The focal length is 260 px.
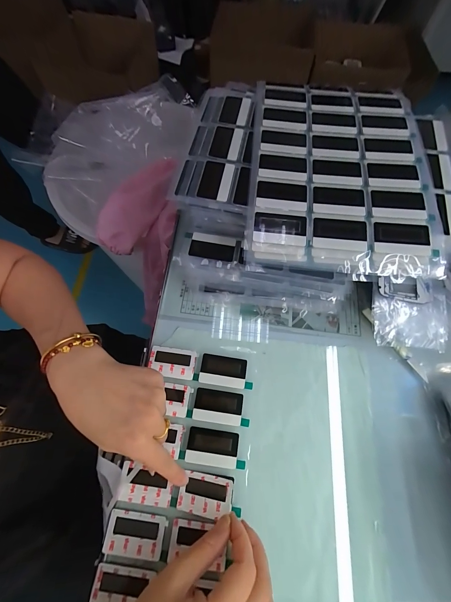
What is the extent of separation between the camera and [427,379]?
1.020ft

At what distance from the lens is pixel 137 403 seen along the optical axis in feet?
0.76

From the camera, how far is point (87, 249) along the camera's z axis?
1213 mm

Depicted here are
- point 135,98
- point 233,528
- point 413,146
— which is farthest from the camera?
point 135,98

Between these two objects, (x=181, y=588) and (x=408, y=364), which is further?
(x=408, y=364)

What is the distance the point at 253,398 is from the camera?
299 mm

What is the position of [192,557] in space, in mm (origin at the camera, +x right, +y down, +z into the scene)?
(-27, 207, 208)

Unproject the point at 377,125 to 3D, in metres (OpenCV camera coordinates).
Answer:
(0.192, -0.222, 0.325)

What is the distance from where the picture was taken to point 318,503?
26.2 cm

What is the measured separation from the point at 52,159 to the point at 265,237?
66.0 centimetres

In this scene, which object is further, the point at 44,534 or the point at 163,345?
the point at 44,534

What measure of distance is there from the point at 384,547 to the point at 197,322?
11.91 inches

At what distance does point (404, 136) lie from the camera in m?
0.31

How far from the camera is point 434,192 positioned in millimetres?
287

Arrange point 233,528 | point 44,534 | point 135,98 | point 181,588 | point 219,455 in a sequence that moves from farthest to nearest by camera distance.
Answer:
point 135,98, point 44,534, point 219,455, point 233,528, point 181,588

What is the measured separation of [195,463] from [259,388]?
0.339 ft

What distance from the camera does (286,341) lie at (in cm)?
33.0

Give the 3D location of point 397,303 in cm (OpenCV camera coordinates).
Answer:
(19.8, 0.3, 29.5)

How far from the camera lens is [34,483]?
36.9 cm

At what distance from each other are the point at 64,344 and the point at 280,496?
26.5cm

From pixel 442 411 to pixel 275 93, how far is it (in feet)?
1.47

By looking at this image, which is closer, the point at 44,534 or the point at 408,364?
the point at 408,364

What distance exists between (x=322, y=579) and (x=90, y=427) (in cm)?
25.8
